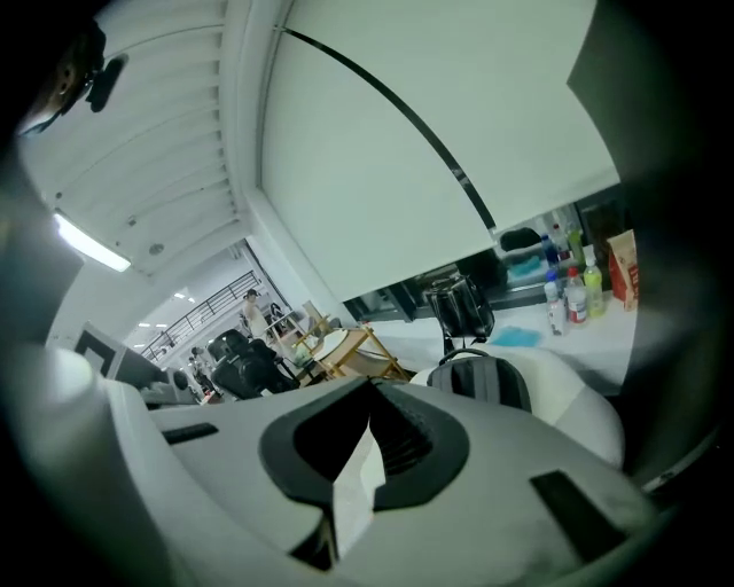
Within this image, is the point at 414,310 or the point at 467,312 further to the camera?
the point at 414,310

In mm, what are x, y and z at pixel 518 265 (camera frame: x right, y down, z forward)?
(950, -163, 893)

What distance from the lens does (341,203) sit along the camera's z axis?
1001mm

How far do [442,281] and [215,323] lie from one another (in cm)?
736.2

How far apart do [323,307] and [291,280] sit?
63.5cm

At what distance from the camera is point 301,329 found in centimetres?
281.2

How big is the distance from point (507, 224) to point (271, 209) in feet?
7.22

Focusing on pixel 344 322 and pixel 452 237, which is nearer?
pixel 452 237

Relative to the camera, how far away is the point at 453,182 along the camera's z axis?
52.6 centimetres

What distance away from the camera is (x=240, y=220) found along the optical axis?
7.902 feet

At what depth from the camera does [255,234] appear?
236.5 centimetres

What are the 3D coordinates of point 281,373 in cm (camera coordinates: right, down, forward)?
(-78.0, 73.5, 136.9)

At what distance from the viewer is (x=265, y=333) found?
8.939 ft

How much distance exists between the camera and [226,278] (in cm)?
531.7

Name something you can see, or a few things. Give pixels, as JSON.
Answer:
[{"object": "backpack", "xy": [490, 381]}]

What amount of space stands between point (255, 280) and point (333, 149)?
6543 mm

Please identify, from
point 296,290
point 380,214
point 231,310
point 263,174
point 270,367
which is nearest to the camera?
point 380,214

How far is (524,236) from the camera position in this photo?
0.84 meters
